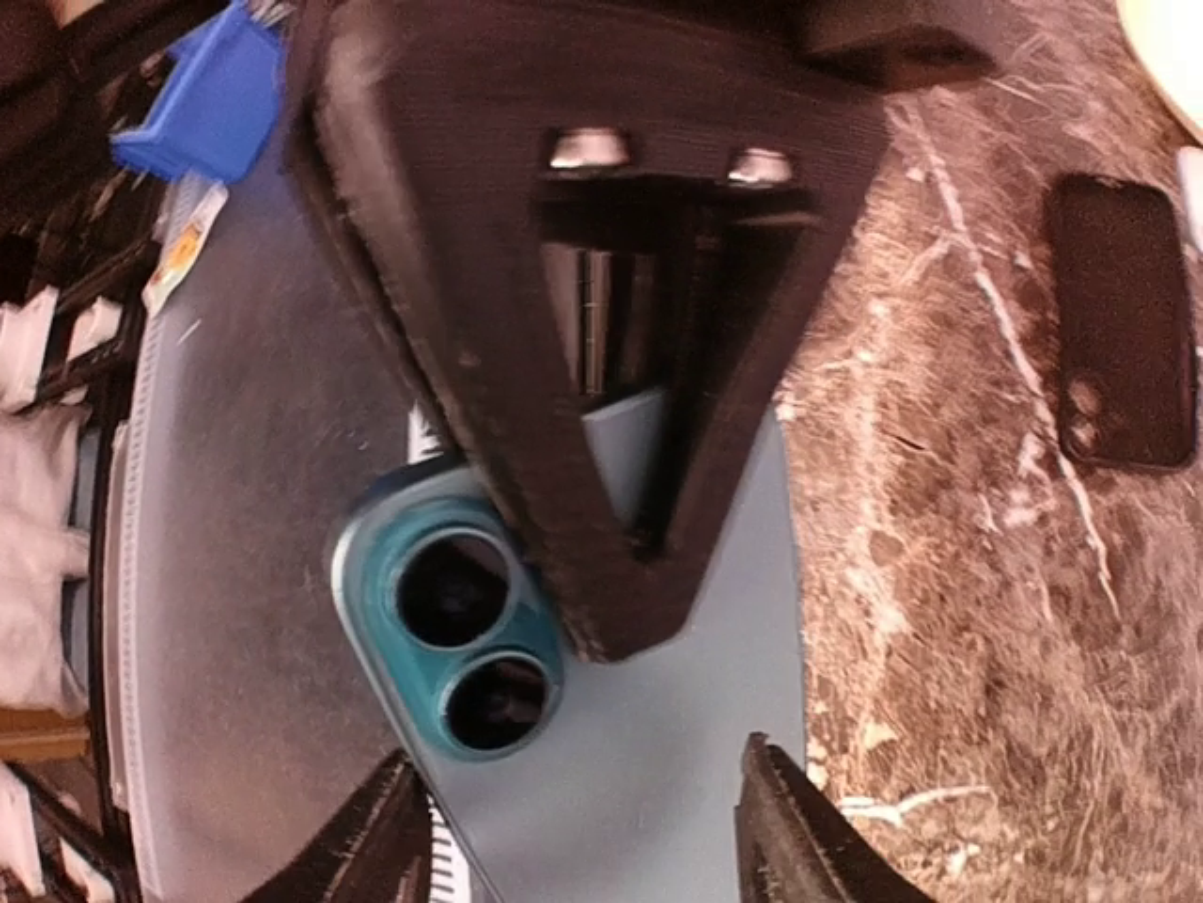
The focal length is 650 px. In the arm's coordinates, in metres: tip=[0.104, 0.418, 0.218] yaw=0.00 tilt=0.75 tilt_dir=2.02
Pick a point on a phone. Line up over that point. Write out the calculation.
Phone: at (1130, 380)
Where the gripper would land: (586, 780)
Gap right in the picture ≈ 0.193 m
Gap up in the picture ≈ 0.110 m
Picture right, in the arm's axes = (cos(yaw), sin(yaw)) = (cos(0.00), sin(0.00)) = (1.000, 0.000)
Picture up, in the arm's axes = (-sin(yaw), cos(yaw)) = (0.000, 1.000)
Move = gap right × picture right + gap up × picture up = 0.193 × (1.000, 0.000) + 0.110 × (0.000, 1.000) = (0.193, 0.110) m
New position = tip + move = (0.104, 0.418) + (0.193, 0.110) = (0.297, 0.528) m
Distance to move = √(0.193² + 0.110²) = 0.222 m
Lined up before the move (within 0.02 m)? 0.222 ≥ 0.02, so no
